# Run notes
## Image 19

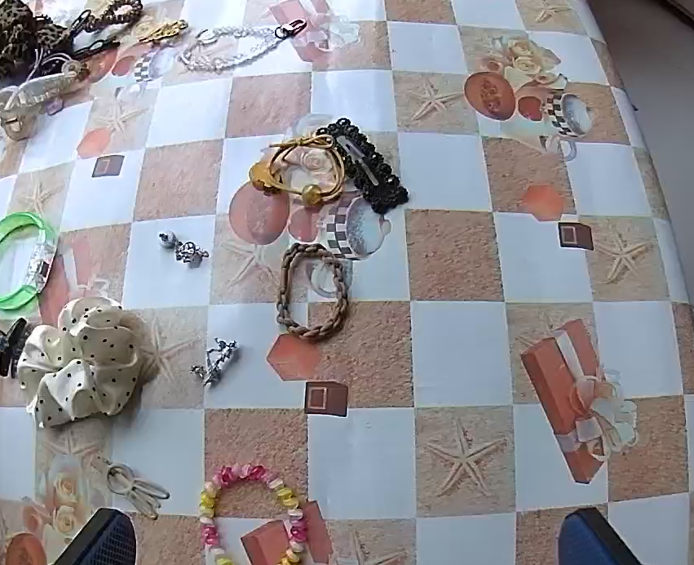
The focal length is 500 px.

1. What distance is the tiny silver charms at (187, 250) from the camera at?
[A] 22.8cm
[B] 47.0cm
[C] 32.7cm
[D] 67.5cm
C
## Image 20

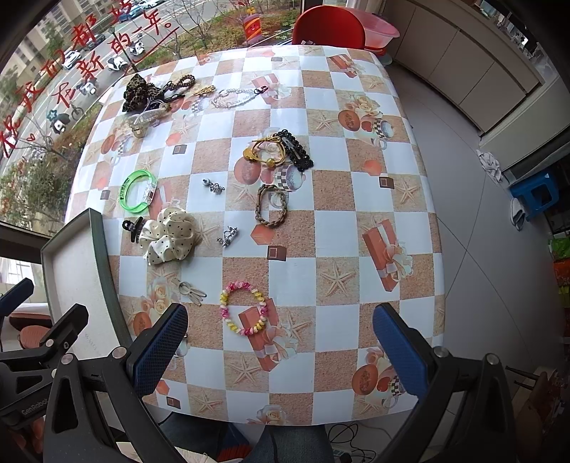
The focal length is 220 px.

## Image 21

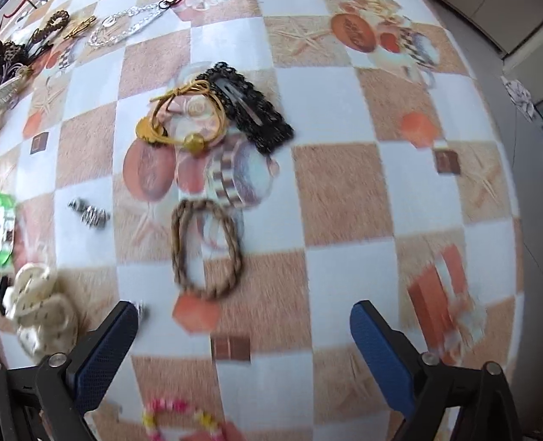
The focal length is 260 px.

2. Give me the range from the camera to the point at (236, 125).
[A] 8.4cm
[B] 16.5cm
B
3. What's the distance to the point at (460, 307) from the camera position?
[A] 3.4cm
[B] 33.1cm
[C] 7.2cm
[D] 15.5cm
D
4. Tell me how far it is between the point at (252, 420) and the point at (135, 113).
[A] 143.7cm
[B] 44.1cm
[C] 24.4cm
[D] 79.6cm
C
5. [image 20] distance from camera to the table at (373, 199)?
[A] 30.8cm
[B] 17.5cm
A
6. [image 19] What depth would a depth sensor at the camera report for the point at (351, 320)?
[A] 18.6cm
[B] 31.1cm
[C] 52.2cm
B
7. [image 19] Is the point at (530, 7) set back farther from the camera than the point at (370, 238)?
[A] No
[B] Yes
B
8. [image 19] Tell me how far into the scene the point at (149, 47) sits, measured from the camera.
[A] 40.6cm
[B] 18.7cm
A
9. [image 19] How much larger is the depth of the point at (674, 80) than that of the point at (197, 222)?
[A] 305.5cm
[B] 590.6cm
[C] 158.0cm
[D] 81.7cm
D
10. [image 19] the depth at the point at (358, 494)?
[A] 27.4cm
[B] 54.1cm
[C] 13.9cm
A
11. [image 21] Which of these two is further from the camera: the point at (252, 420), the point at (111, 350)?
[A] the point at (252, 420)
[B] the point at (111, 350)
A
